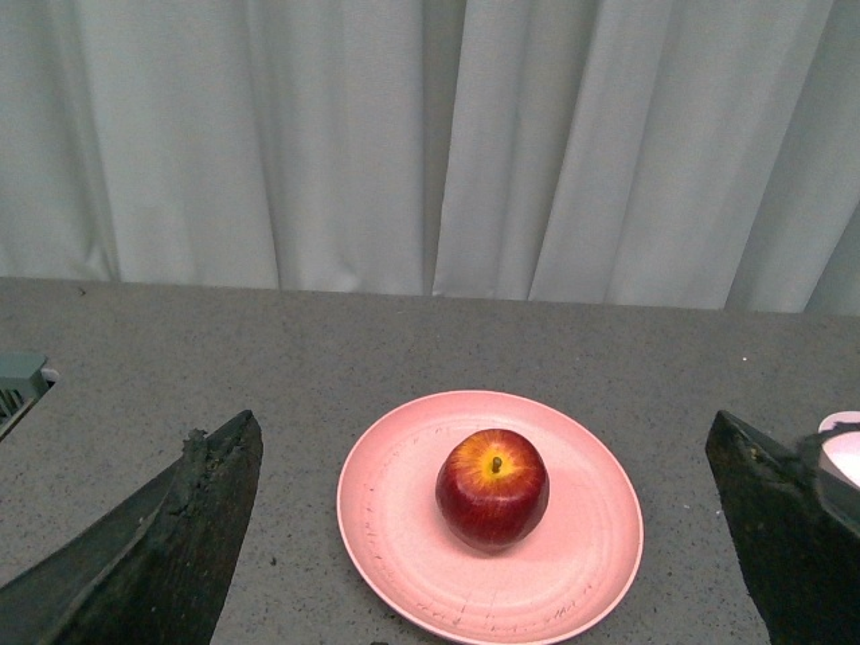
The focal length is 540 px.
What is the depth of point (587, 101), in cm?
55.2
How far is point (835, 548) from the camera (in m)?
0.071
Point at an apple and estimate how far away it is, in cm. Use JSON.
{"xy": [493, 477], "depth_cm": 35.9}
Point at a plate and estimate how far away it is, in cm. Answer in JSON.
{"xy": [539, 591], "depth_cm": 36.7}
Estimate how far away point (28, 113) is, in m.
0.580
